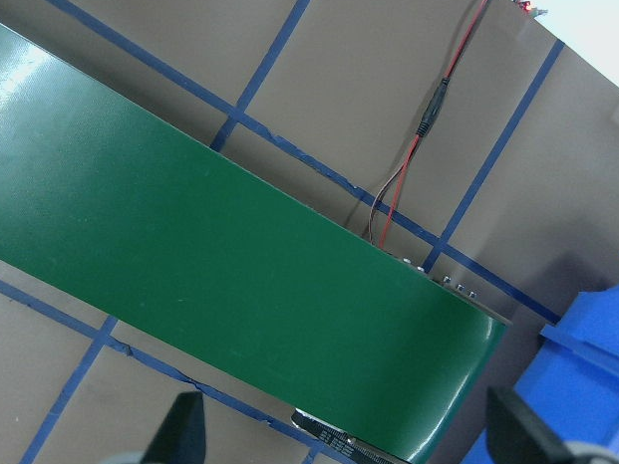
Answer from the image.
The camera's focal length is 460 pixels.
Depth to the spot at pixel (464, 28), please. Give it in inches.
~17.6 in
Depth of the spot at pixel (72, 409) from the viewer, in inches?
~16.8 in
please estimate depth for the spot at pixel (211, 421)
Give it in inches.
~17.7 in
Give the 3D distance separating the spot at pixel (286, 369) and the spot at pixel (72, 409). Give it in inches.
~8.4 in
